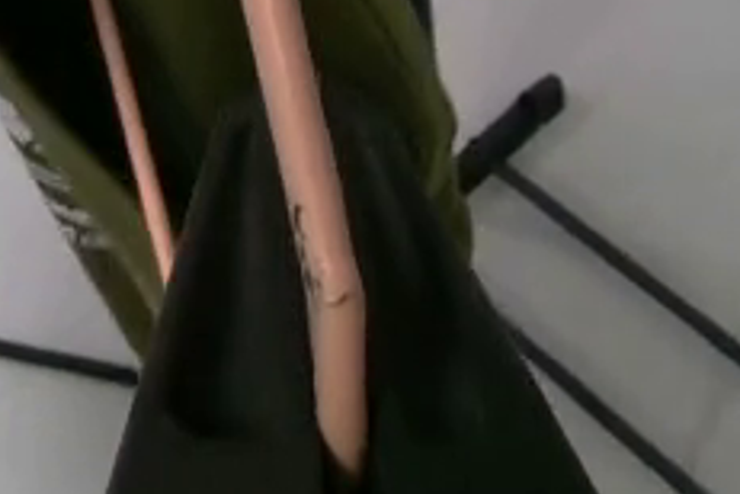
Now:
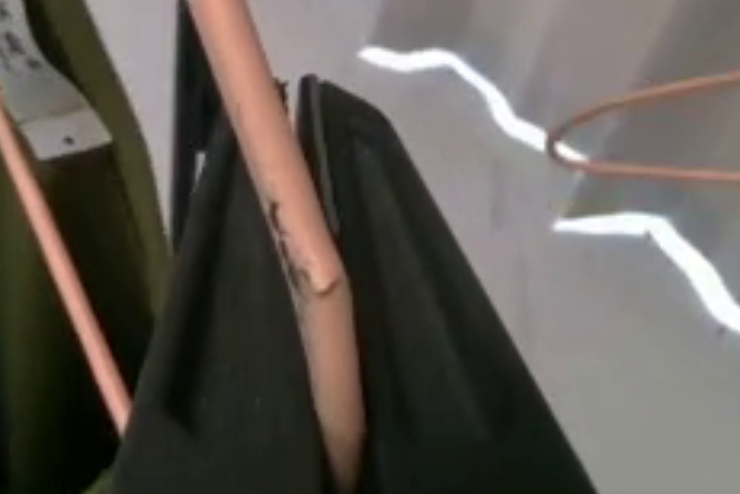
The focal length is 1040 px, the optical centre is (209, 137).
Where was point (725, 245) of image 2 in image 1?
out of view
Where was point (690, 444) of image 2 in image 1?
out of view
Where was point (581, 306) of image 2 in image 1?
out of view
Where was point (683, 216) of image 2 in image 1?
out of view
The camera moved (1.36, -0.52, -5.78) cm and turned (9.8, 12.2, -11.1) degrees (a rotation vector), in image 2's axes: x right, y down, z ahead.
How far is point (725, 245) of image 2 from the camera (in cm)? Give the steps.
Match in image 1: out of view, so can't triangulate
Depth ≈ 132.0 cm
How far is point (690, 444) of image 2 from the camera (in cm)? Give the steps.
Match in image 1: out of view, so can't triangulate
Depth ≈ 121.4 cm
